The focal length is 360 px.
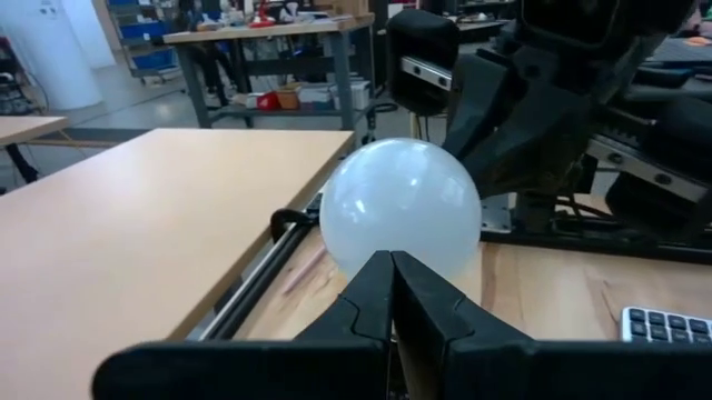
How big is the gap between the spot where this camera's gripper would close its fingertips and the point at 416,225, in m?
0.025

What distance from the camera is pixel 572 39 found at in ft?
0.556

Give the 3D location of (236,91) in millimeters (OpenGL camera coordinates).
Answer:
(-1070, 974, -3131)

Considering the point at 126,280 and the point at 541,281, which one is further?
the point at 126,280

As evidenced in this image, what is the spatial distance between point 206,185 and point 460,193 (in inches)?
30.85

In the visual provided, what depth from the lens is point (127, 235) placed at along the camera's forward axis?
2.159 feet

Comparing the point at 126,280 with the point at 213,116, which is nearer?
the point at 126,280

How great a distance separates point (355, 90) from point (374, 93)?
11.95 inches

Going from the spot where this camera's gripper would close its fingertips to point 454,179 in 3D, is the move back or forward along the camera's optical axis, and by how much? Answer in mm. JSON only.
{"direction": "forward", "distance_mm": 28}

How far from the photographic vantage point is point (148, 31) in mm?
5346

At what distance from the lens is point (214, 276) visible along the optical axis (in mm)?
533

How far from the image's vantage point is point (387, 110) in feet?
11.570

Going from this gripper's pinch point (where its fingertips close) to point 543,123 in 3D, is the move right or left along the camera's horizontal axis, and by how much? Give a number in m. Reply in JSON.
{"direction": "right", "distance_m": 0.073}

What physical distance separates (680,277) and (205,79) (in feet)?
10.630

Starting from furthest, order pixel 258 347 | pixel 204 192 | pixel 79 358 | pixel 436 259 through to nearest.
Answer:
pixel 204 192 → pixel 79 358 → pixel 436 259 → pixel 258 347

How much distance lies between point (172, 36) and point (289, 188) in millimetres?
2292

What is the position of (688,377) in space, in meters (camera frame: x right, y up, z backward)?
(0.032, -0.017, -0.035)

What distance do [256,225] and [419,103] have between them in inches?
18.71

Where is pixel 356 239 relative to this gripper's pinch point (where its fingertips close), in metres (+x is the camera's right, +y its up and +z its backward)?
(-0.011, 0.006, -0.024)

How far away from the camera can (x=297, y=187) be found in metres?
0.763

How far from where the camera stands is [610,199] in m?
0.185

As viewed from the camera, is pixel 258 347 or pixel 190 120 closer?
pixel 258 347

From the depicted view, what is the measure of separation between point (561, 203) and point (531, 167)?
455mm

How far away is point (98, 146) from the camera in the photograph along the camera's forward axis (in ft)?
10.970

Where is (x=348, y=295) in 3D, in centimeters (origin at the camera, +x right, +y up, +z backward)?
(-0.2, -1.9, -7.4)

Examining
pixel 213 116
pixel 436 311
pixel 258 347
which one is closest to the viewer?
pixel 258 347

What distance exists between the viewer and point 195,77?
2604 millimetres
